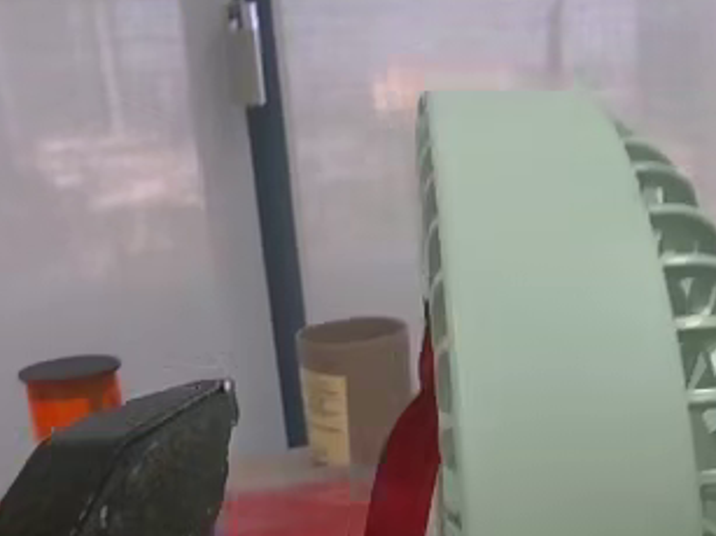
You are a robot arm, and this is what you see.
| point (332, 73) depth (from camera) | 31.8 in. |
| camera range to point (1, 99) | 30.3 in. |
| point (199, 52) z distance from camera | 31.1 in. |
| distance between point (201, 301) and point (344, 10) | 11.0 in. |
| sensor-to-point (201, 301) distance | 32.9 in. |
| point (504, 481) observed depth | 3.2 in. |
